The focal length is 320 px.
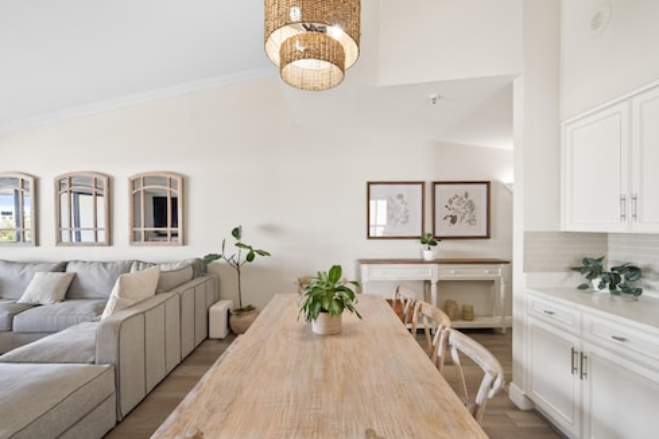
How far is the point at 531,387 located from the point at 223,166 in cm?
383

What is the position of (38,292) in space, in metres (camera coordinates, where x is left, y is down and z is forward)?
(3.13, 0.79, 3.37)

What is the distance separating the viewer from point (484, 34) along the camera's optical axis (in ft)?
7.70

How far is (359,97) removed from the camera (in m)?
2.92

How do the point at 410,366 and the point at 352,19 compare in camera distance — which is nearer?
the point at 410,366

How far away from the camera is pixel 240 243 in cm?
397

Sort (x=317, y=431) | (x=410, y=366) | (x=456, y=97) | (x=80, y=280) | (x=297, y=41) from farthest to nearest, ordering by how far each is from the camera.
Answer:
(x=80, y=280)
(x=456, y=97)
(x=297, y=41)
(x=410, y=366)
(x=317, y=431)

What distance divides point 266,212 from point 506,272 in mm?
2987

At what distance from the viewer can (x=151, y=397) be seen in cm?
238

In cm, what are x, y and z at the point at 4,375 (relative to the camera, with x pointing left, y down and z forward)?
(183, 88, 176)

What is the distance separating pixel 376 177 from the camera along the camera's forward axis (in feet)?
13.3

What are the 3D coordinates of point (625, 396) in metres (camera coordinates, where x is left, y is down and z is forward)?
(-1.41, 0.84, 1.49)

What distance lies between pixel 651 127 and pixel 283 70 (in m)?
1.96

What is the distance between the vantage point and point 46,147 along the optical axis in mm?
4164

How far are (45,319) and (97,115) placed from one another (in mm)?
2603

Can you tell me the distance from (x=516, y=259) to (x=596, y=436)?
1104 mm

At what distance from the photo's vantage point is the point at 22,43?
9.19 ft

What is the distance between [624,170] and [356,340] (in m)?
1.78

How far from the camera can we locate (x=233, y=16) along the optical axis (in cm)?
284

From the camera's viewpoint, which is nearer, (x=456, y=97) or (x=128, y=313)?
(x=128, y=313)

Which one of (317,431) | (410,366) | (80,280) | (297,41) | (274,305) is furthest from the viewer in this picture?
(80,280)

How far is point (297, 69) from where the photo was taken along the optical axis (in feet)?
6.10
